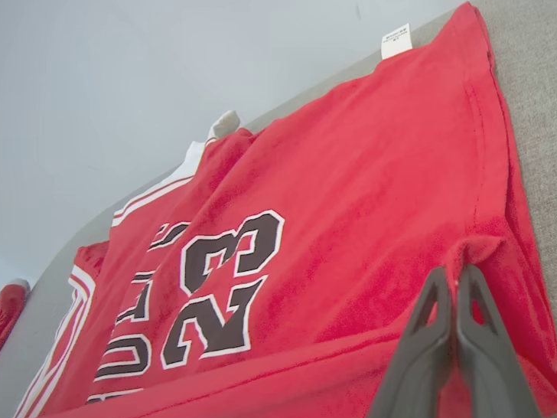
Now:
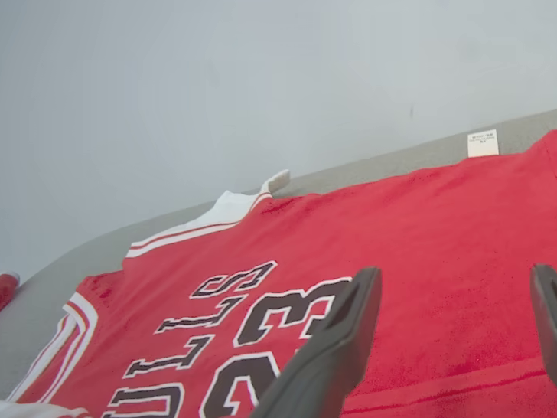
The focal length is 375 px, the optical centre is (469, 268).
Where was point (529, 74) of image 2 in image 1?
out of view
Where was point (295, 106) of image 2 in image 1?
[225, 39]
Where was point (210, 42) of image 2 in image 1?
out of view
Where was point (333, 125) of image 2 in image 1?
[274, 53]
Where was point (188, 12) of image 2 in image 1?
out of view
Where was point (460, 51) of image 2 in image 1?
out of view
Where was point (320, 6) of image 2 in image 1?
out of view
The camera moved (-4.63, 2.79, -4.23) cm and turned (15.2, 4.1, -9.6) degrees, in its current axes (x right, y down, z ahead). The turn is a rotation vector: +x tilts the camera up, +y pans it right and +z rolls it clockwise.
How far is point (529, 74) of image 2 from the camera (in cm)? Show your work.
In image 1: out of view, so can't triangulate
Estimated depth ≈ 53.0 cm
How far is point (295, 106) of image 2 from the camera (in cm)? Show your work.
In image 1: (225, 39)
Lens distortion: too large to triangulate
Estimated depth ≈ 57.1 cm
